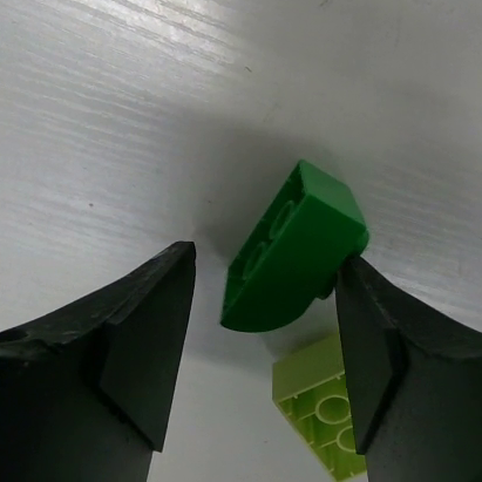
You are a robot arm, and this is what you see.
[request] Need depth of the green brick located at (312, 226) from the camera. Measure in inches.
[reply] 4.9 in
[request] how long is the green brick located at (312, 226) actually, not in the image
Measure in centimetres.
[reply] 5.3 cm
